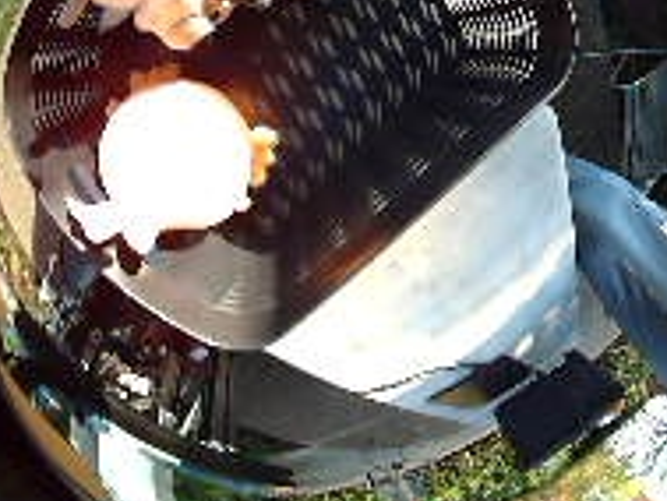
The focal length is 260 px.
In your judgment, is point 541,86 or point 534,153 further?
point 534,153

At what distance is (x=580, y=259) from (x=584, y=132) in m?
0.640

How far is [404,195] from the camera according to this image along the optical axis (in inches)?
6.93

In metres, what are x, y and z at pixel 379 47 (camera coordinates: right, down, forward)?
(0.032, -0.186, 0.198)

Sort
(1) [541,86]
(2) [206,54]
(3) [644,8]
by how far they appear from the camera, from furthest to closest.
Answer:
(3) [644,8]
(2) [206,54]
(1) [541,86]

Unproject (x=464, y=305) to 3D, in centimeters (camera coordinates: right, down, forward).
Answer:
(22.2, 10.9, 45.3)

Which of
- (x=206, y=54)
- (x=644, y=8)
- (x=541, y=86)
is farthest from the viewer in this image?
(x=644, y=8)

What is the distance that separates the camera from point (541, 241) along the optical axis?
1.303 feet

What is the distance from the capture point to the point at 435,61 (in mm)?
205

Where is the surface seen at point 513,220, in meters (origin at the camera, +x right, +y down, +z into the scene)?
(0.276, -0.031, 0.354)

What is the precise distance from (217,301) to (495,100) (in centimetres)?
27.9

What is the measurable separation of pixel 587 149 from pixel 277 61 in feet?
4.542

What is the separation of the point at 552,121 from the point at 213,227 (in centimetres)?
45.8

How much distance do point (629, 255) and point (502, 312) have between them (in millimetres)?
316

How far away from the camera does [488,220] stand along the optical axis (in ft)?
1.136

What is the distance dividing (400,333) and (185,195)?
406mm

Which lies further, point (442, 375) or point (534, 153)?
point (442, 375)

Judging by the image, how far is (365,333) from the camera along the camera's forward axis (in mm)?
460

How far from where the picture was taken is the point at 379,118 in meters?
0.241

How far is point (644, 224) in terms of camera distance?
1.039 feet

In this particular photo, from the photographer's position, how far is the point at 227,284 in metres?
0.255

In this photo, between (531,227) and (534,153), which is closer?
(534,153)

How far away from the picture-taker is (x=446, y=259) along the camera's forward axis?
378mm
